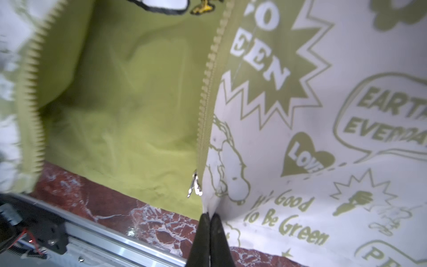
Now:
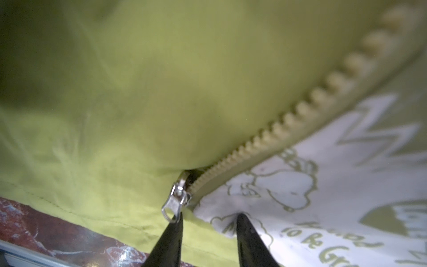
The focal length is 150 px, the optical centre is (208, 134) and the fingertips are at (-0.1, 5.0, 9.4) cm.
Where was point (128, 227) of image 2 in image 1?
[144, 188]
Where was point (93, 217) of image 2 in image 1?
[123, 181]
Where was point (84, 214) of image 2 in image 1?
[118, 179]
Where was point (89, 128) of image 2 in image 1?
[121, 118]
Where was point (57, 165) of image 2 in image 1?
[104, 144]
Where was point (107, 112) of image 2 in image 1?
[131, 107]
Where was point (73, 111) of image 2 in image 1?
[113, 109]
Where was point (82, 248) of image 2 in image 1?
[115, 212]
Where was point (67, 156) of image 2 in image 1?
[109, 137]
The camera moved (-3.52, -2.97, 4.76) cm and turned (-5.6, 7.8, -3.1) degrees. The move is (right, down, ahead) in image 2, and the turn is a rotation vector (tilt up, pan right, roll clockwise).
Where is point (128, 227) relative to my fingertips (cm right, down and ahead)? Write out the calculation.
In image 1: (144, 188)
Lens distortion: small
With the camera's turn undone = (144, 188) rotated by (5.6, -7.8, 3.1) degrees = (118, 171)
Parallax in y = 171 - 227 = -56 px
Pixels from centre = 171 - 134 = 37 px
Depth = (focal length · move down - pixels from centre · move ahead) / parallax = (150 · (-2.97) - 37 · 4.76) / (-56) = (-445.5 - 176.12) / (-56) = -621.62 / (-56) = 11.1 cm
Right of the camera ≈ -5.9 cm
Down from the camera ≈ 6.4 cm
From the fingertips = (right, down, depth) - fingertips = (-5.9, 6.4, 11.1) - (-0.1, 5.0, 9.4) = (-5.8, 1.4, 1.7) cm
Between the fingers? no
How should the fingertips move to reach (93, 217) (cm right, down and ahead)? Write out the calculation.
In image 1: (123, 181)
Lens distortion: small
With the camera's turn undone = (123, 181) rotated by (5.6, -7.8, 3.1) degrees = (94, 163)
Parallax in y = 163 - 217 = -54 px
Pixels from centre = 163 - 134 = 29 px
Depth = (focal length · move down - pixels from centre · move ahead) / parallax = (150 · (-2.97) - 29 · 4.76) / (-54) = (-445.5 - 138.04) / (-54) = -583.54 / (-54) = 10.8 cm
Right of the camera ≈ -8.2 cm
Down from the camera ≈ 5.6 cm
From the fingertips = (right, down, depth) - fingertips = (-8.2, 5.6, 10.8) - (-0.1, 5.0, 9.4) = (-8.1, 0.6, 1.4) cm
Between the fingers? no
